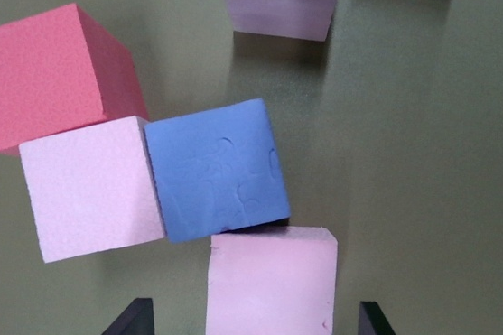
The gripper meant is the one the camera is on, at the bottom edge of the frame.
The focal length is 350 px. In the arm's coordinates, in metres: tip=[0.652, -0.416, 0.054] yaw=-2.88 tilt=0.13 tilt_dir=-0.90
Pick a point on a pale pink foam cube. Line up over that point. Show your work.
Pale pink foam cube: at (272, 299)
Where the gripper would land: (257, 318)
Error right in the image ≈ 0.007 m
Error up in the image ≈ 0.010 m
Image right, in the arm's axes = (cos(yaw), sin(yaw)) = (cos(-2.88), sin(-2.88)) = (-0.966, -0.259)
Image up, in the arm's axes = (-sin(yaw), cos(yaw)) = (0.259, -0.966)
Move = error right * image right + error up * image up = 0.007 * (-0.966, -0.259) + 0.010 * (0.259, -0.966) = (-0.004, -0.011) m
New position = tip + move = (0.652, -0.416) + (-0.004, -0.011) = (0.648, -0.427) m
Length of the move = sqrt((-0.004)^2 + (-0.011)^2) = 0.012 m
Lined up to begin with (within 0.02 m)? 0.012 < 0.02, so yes
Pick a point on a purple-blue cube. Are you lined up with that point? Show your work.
Purple-blue cube: at (218, 182)
Where the gripper would land: (257, 318)
Error right in the image ≈ -0.018 m
Error up in the image ≈ 0.065 m
Image right, in the arm's axes = (cos(yaw), sin(yaw)) = (cos(-2.88), sin(-2.88)) = (-0.966, -0.259)
Image up, in the arm's axes = (-sin(yaw), cos(yaw)) = (0.259, -0.966)
Move = error right * image right + error up * image up = -0.018 * (-0.966, -0.259) + 0.065 * (0.259, -0.966) = (0.034, -0.058) m
New position = tip + move = (0.652, -0.416) + (0.034, -0.058) = (0.686, -0.474) m
Length of the move = sqrt(0.034^2 + (-0.058)^2) = 0.067 m
Lined up (within 0.02 m)? 0.067 >= 0.02, so no
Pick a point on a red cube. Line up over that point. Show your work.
Red cube: at (55, 75)
Where the gripper would land: (257, 318)
Error right in the image ≈ -0.097 m
Error up in the image ≈ 0.120 m
Image right, in the arm's axes = (cos(yaw), sin(yaw)) = (cos(-2.88), sin(-2.88)) = (-0.966, -0.259)
Image up, in the arm's axes = (-sin(yaw), cos(yaw)) = (0.259, -0.966)
Move = error right * image right + error up * image up = -0.097 * (-0.966, -0.259) + 0.120 * (0.259, -0.966) = (0.125, -0.091) m
New position = tip + move = (0.652, -0.416) + (0.125, -0.091) = (0.777, -0.507) m
Length of the move = sqrt(0.125^2 + (-0.091)^2) = 0.155 m
Lined up to begin with (within 0.02 m)? 0.155 >= 0.02, so no
